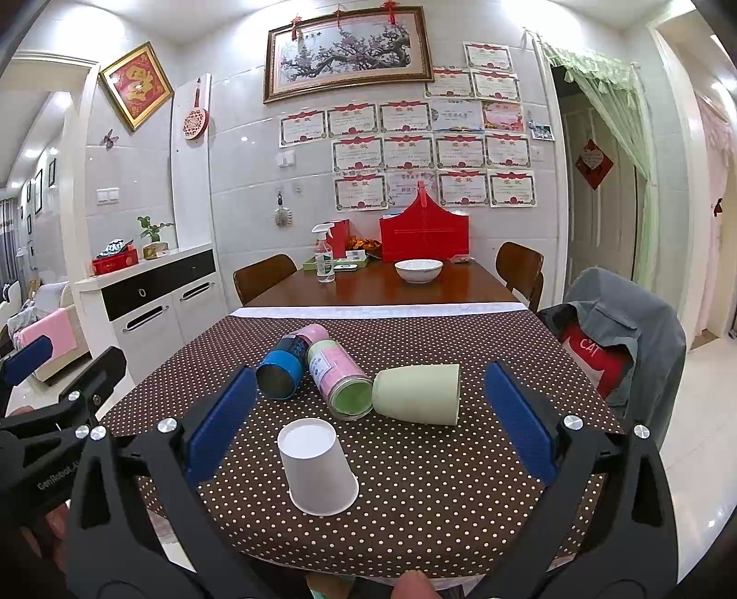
Please report the distance between the lens and point (303, 61). Measure in millimetres. A rough figure will do. Leave out the unit.
Answer: 1260
Estimate the camera's range to point (279, 440). Measure in millimetres. A rough figure will do. Leave out the unit.
Answer: 215
Guess how far point (333, 128) is from the lens. Measure in millimetres. A rough figure will do. Leave out the unit.
Answer: 1382
how far away is point (130, 251) from the camera in this shot
Measure in millimetres. A rough figure will do. Leave out the unit.
Answer: 1028
Depth of point (361, 465) from the viewer? Measure in millimetres. A rough figure will do. Leave out the unit.
Answer: 278
How far is point (400, 56) from where the picture was taken? Measure in millimetres. A rough figure will do. Leave out the unit.
Answer: 1198
Estimate how far from the lens point (330, 281) is. Measure in millimetres. A rough figure will do. Leave out the unit.
Answer: 1069
Could you tell me how far apart point (130, 251) and point (333, 128) really are? Measure in millimetres. A rough figure will do. Leave out the unit.
Answer: 1254
